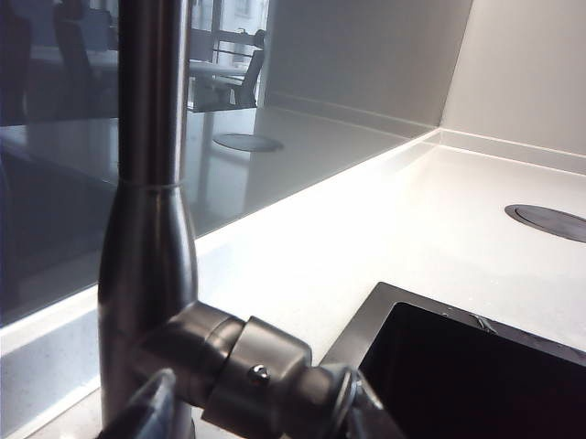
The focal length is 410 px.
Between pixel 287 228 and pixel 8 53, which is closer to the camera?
pixel 8 53

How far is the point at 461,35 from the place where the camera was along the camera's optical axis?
3.647 feet

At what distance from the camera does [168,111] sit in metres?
0.151

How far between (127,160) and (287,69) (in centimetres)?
28.4

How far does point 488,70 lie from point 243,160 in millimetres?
994

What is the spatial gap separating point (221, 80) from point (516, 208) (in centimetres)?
59.3

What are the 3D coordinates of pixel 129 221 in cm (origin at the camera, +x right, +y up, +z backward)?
(-6.6, 0.0, -16.1)

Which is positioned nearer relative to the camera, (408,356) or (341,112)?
(408,356)

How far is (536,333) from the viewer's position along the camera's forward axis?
0.370 meters

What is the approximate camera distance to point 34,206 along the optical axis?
8.54 inches

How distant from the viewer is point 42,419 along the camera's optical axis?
21.9 cm

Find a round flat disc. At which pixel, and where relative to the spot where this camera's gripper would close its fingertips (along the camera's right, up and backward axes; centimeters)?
(548, 221), offset (41.0, 3.6, -58.0)

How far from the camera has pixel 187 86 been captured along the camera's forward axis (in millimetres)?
157

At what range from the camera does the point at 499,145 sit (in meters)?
1.156

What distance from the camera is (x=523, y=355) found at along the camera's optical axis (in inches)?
13.33

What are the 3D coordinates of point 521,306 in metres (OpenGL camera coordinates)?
(0.219, -0.086, -0.414)

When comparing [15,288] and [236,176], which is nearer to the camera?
[15,288]

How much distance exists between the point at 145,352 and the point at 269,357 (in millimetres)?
53
